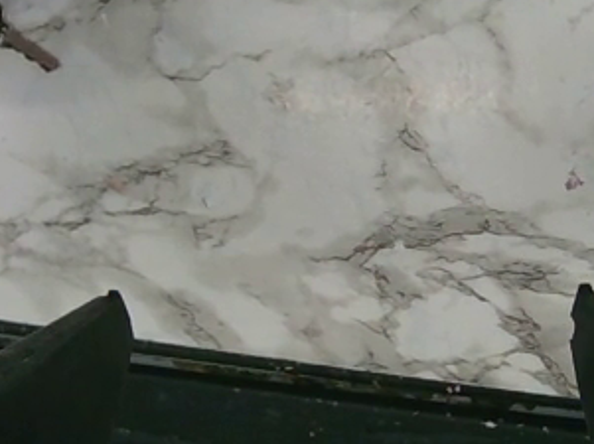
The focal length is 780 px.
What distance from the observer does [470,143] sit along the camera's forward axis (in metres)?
0.32

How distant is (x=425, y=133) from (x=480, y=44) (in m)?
0.04

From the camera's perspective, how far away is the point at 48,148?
1.321ft

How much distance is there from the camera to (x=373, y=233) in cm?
35.2

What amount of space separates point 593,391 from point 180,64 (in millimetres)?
264

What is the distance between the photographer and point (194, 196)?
0.38 m

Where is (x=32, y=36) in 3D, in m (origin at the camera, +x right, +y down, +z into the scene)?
(-0.123, -0.087, 0.377)

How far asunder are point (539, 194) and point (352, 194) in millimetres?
83

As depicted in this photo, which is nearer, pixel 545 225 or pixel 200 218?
pixel 545 225

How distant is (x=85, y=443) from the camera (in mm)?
131

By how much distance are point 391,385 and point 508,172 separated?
0.430 feet

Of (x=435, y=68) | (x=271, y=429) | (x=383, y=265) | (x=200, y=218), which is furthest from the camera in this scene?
(x=271, y=429)

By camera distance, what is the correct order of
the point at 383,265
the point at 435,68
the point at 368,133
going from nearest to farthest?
the point at 435,68 < the point at 368,133 < the point at 383,265

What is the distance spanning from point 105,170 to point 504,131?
198mm

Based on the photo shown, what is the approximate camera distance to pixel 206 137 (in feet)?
1.19

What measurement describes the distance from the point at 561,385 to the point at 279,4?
21.2 centimetres

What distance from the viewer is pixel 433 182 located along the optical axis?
330 millimetres

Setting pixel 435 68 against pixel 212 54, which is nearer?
pixel 435 68

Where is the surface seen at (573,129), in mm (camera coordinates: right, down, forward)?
(110, -37, 297)

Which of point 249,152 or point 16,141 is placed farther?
point 16,141

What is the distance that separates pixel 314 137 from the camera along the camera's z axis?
34.2 cm

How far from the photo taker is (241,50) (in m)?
0.34

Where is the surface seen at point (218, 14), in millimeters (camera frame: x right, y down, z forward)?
(-33, -89, 335)
